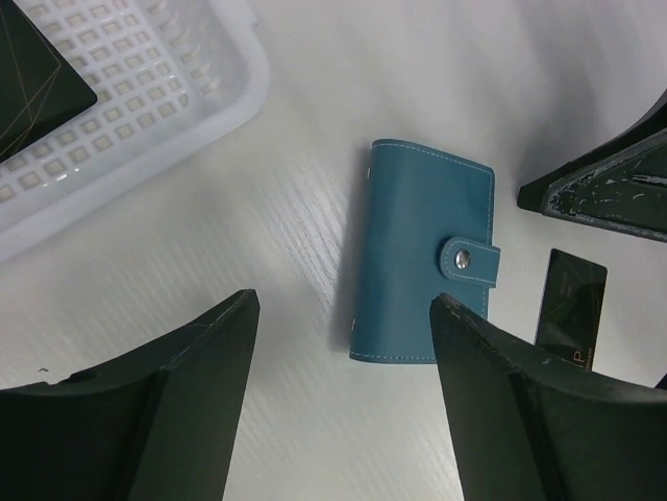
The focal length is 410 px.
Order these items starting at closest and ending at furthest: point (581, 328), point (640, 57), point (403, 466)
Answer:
point (403, 466), point (581, 328), point (640, 57)

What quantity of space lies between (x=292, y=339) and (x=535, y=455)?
0.136m

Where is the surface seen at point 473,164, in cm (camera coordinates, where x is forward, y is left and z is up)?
(21.2, -7.0, 4.5)

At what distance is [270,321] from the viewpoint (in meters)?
0.187

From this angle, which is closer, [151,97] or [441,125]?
[151,97]

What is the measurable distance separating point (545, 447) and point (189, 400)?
2.70 inches

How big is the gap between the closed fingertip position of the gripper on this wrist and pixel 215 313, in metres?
0.049

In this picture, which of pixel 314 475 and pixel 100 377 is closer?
pixel 100 377

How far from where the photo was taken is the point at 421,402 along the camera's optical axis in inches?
8.55

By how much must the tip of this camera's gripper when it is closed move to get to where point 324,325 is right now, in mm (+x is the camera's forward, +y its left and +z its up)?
(48, 8, -17)

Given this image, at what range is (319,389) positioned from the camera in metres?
0.196

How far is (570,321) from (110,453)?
10.70 inches

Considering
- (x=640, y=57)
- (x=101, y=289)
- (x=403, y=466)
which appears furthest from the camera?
(x=640, y=57)

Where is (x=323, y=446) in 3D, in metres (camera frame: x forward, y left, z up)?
(0.196, 0.007, -0.094)

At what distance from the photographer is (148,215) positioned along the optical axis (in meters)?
0.169

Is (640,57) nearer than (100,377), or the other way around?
(100,377)

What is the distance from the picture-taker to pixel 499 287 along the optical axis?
23.8 centimetres

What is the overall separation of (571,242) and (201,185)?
0.228 metres

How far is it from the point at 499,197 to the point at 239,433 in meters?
0.189

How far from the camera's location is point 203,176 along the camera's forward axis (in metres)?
0.177

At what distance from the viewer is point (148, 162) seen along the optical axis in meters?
0.160

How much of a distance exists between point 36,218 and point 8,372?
0.192 feet

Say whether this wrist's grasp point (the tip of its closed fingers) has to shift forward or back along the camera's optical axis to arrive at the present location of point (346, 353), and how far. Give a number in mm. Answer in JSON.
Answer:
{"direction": "forward", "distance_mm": 52}

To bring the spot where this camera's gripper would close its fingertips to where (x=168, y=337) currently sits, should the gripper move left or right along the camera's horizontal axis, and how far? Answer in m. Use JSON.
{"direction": "left", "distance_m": 0.042}

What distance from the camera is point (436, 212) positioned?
0.656 ft

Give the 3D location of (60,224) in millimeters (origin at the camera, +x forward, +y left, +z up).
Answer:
(151, 104, 10)

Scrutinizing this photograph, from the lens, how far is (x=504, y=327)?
240 mm
